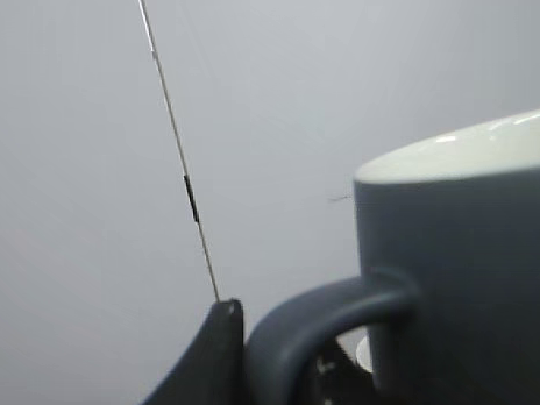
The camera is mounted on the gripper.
sensor-to-surface at column 135, row 179 distance (centimeters) = 47
more remote of the surface at column 76, row 146 and the surface at column 396, row 62 = surface at column 396, row 62
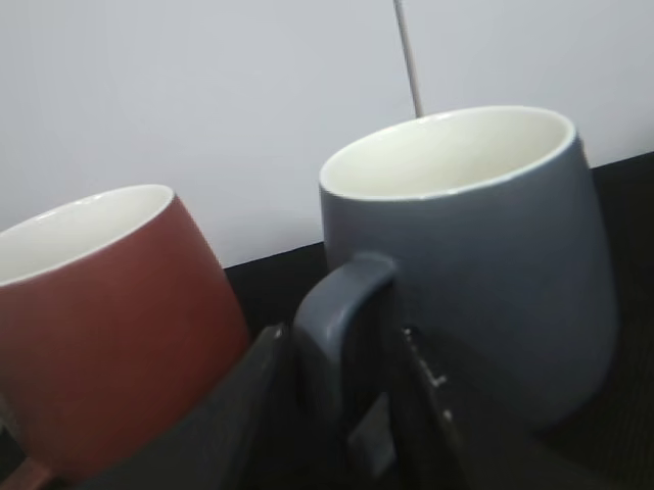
sensor-to-cup seen at column 480, row 256 distance (centimeters) = 12
more remote of the reddish mug seen at column 103, row 307 and the surface at column 309, row 199 = surface at column 309, row 199
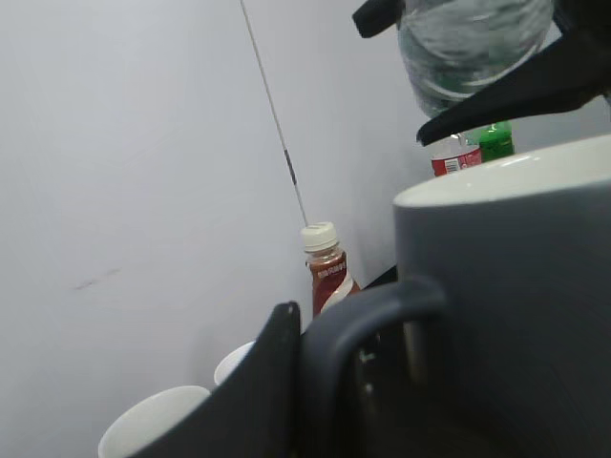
sensor-to-handle seen at column 377, row 320 distance (centimeters) = 9
more remote of the surface at column 14, row 358 and the surface at column 396, row 406 = surface at column 14, row 358
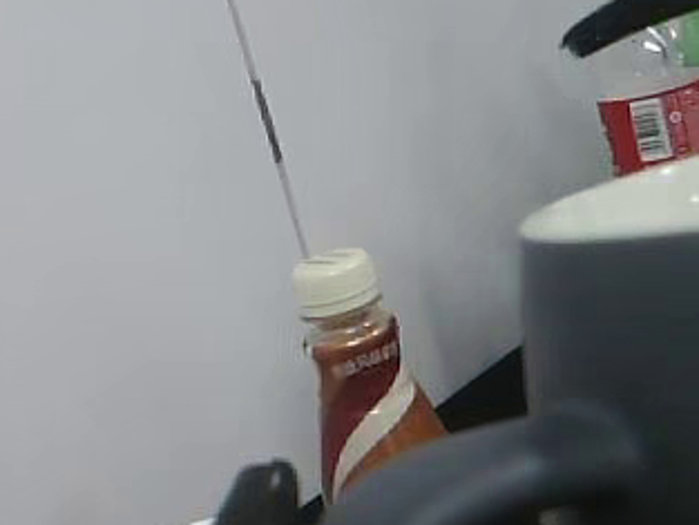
sensor-to-surface at column 59, row 258 distance (centimeters) = 51
more remote of the surface at column 23, row 32 and the surface at column 398, row 121 = surface at column 398, row 121
